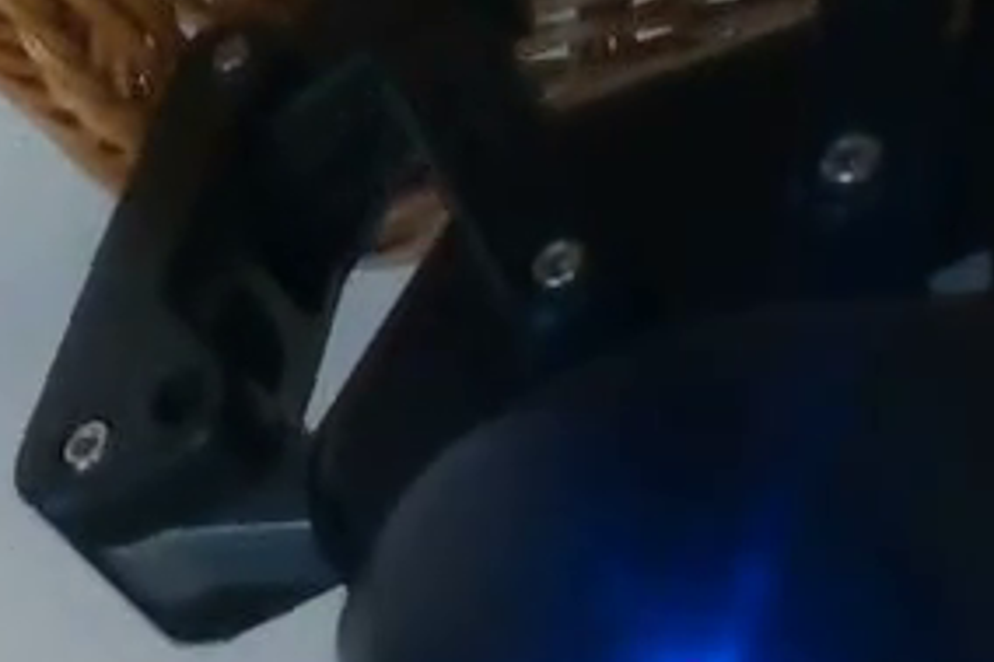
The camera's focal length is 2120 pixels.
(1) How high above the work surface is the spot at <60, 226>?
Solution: 0.0 centimetres
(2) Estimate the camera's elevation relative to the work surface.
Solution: 24.2 centimetres
